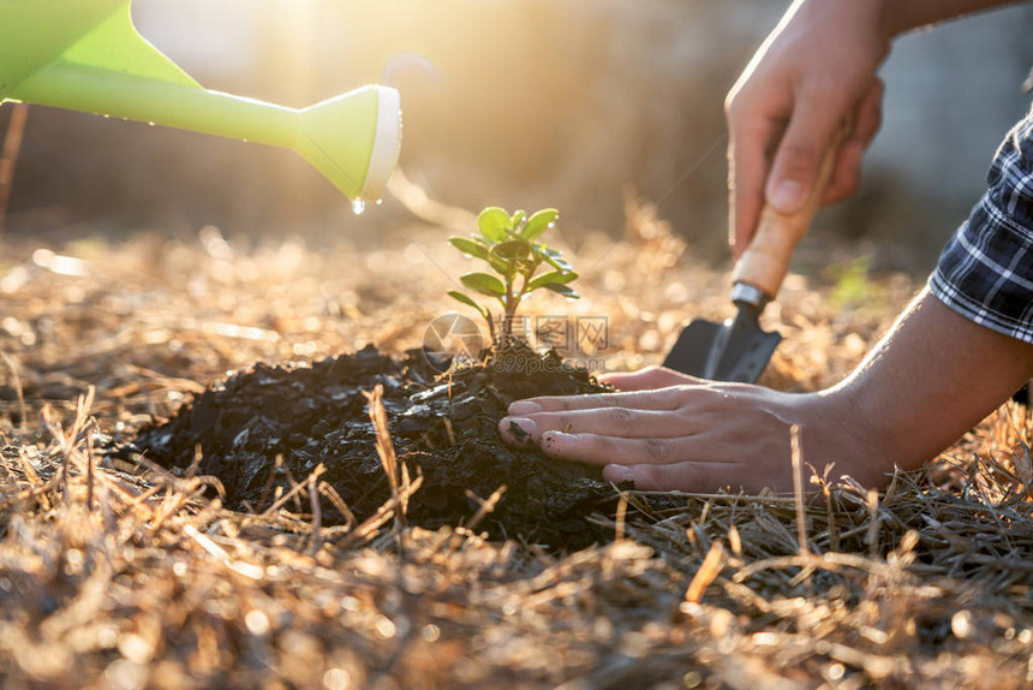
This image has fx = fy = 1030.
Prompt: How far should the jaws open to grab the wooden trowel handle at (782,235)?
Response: 0.023 m.

